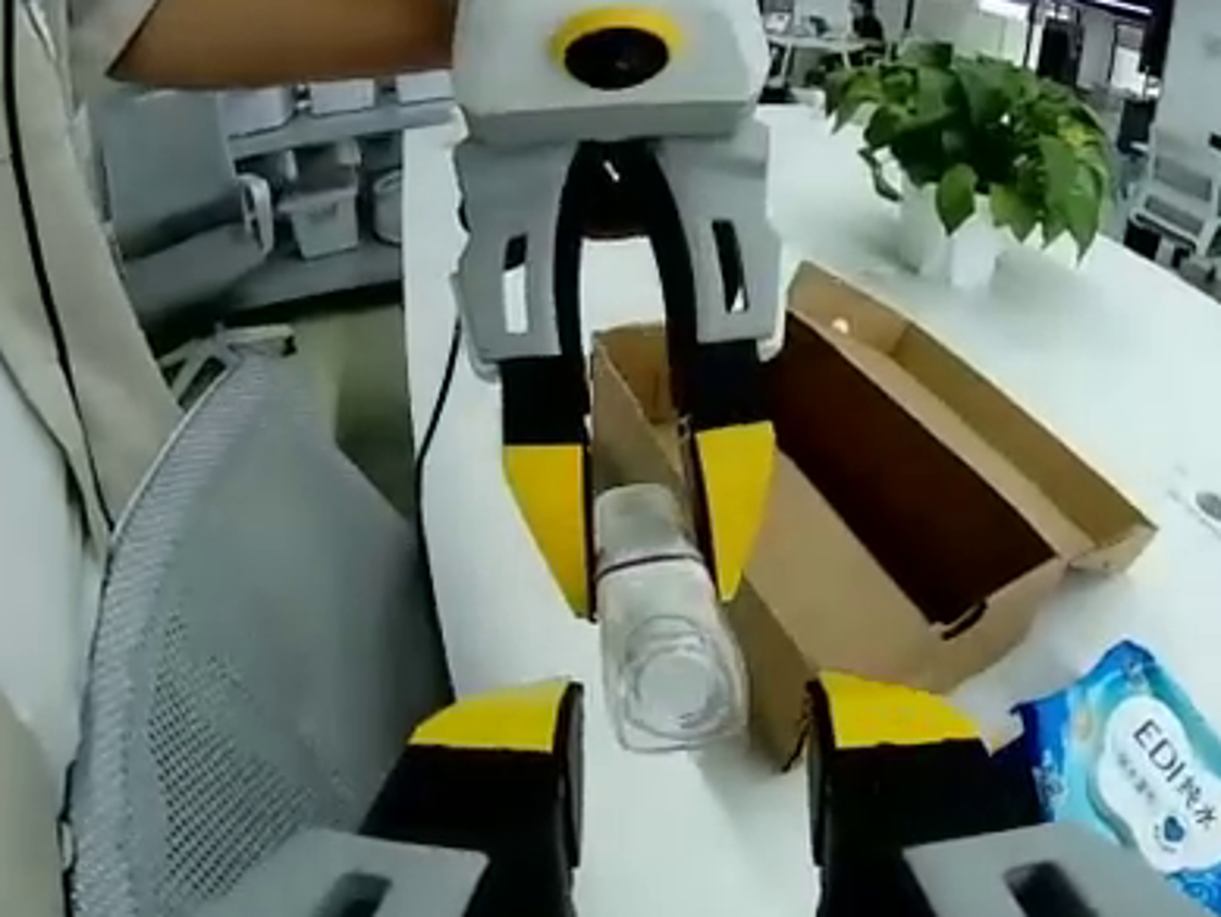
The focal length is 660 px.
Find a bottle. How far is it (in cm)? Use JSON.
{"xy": [673, 673], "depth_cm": 12.1}
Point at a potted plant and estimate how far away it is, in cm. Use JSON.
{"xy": [993, 146], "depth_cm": 64.3}
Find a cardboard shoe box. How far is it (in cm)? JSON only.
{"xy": [930, 513], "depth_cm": 37.6}
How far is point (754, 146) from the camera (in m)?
0.175
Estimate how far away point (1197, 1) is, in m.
3.464
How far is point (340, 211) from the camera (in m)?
2.288
